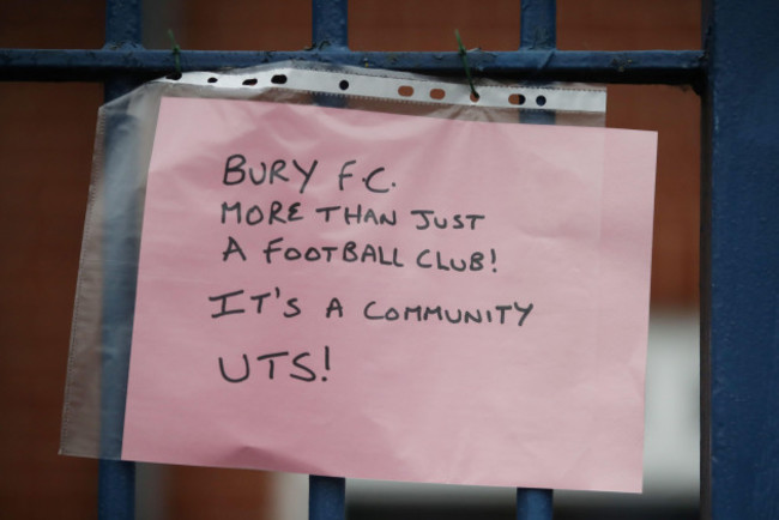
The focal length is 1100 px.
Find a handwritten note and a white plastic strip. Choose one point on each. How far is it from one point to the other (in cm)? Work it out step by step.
Handwritten note: pixel (392, 296), depth ≈ 63.5 cm
White plastic strip: pixel (408, 90), depth ≈ 65.0 cm
Offset across the image ≈ 12.2 cm
Depth offset = 65.0 - 63.5 = 1.5 cm
Distance = sqrt(offset across the image^2 + depth offset^2) = sqrt(12.2^2 + 1.5^2) = 12.3 cm
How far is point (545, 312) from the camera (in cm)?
63.3
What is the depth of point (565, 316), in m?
0.632
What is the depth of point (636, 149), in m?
0.636
